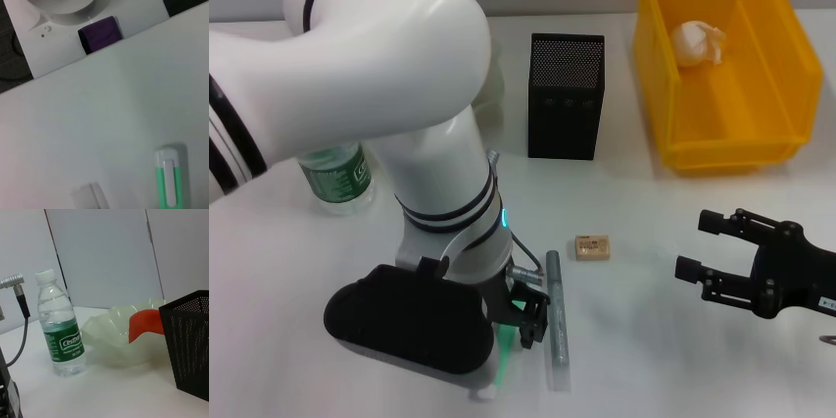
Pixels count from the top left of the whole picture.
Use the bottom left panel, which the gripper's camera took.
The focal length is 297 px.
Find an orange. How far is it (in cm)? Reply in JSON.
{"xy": [144, 322], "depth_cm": 47.3}
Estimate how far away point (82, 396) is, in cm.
42.4
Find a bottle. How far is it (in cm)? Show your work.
Position in the image: (60, 330)
Endpoints: (42, 271), (74, 374)
Size in pixels = √((74 - 42)² + (374 - 271)²) = 108 px
Physical size ≈ 17.6 cm
Depth = focal length × physical size / size in pixels = 297 × 17.6 / 108 = 48.4 cm
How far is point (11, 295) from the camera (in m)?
0.921
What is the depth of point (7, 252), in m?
0.908
